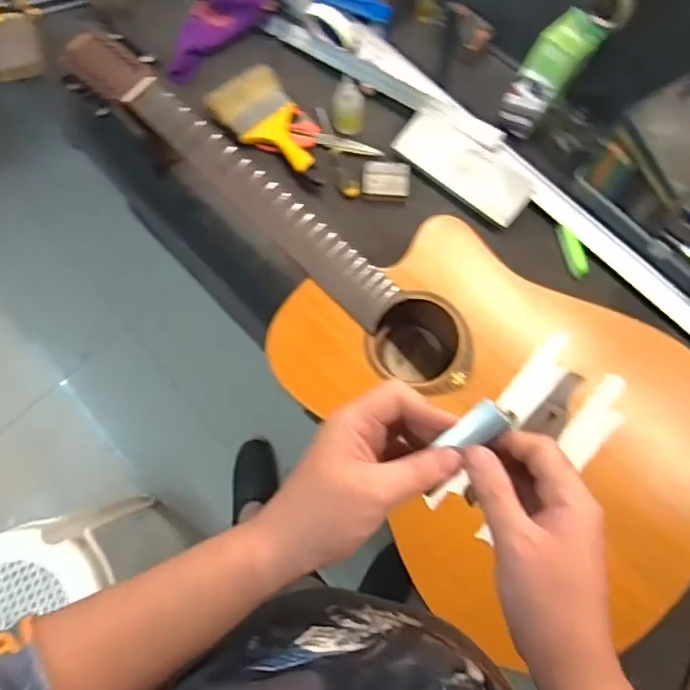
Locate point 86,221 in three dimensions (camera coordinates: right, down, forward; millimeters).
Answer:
(-729, -349, 1546)

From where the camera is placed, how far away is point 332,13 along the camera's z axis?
830 millimetres

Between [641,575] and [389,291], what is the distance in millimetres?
382

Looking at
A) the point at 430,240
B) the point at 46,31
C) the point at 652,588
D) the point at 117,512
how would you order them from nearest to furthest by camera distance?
1. the point at 652,588
2. the point at 430,240
3. the point at 46,31
4. the point at 117,512

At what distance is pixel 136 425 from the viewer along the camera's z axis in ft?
5.338

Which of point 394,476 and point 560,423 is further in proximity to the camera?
point 560,423

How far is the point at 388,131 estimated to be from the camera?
2.655ft

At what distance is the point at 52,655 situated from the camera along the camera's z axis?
1.100ft

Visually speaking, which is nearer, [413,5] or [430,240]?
[430,240]

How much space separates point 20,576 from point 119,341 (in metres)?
0.731

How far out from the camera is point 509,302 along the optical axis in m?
0.686

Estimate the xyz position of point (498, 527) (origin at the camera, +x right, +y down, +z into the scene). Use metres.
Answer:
(0.095, 0.113, 0.359)

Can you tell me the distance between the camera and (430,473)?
1.265 ft

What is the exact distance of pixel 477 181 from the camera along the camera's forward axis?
779 millimetres

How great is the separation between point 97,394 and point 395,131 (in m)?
1.218

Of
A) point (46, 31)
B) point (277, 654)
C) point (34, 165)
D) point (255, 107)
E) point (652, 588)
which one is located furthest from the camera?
point (34, 165)

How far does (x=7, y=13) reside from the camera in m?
0.899

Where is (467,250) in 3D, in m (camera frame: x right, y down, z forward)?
(0.148, -0.115, 0.679)

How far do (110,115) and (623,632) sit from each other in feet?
2.880

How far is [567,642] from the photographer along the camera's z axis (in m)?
0.334

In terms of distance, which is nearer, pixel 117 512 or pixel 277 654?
pixel 277 654

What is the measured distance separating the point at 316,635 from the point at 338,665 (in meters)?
0.034

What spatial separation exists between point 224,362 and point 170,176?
87.5 cm
